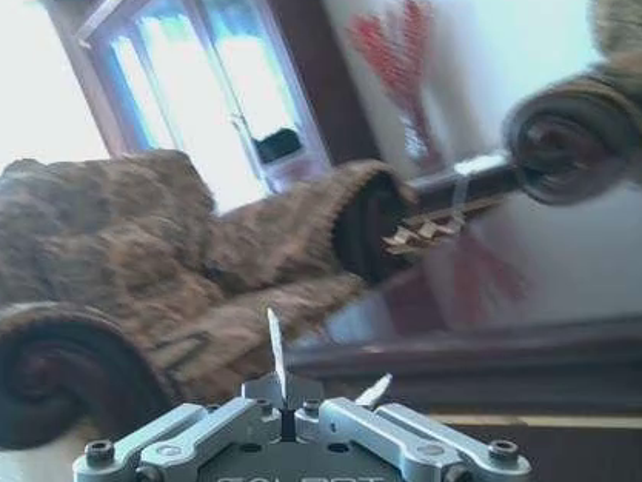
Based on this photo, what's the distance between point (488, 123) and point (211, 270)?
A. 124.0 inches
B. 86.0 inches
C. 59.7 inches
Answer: C
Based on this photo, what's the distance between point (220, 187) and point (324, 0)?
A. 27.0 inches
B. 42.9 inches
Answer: B
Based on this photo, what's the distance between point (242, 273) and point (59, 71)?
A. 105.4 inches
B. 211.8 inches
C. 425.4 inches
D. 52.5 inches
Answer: A
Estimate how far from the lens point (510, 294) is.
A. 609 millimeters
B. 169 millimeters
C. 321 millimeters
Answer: A
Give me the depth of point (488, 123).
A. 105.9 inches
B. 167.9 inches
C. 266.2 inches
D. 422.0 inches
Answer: A
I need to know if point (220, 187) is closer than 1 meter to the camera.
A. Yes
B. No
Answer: B
